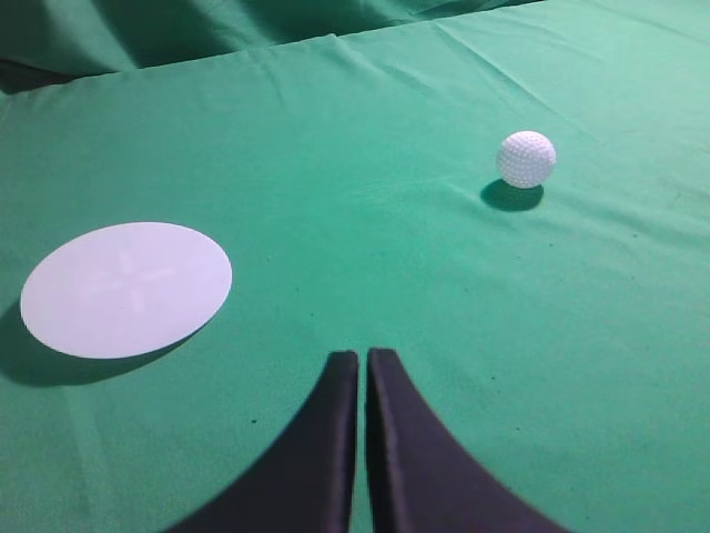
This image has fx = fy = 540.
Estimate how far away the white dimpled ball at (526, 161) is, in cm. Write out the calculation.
Actual size: about 3.9 cm
Edge pixels: (526, 131), (526, 188)
Apparent size = 188 - 131 = 57 px
Depth = focal length * actual size / apparent size = 540 * 3.9 / 57 = 36.9 cm
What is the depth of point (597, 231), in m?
0.353
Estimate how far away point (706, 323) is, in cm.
28.9
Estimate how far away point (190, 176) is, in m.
0.444
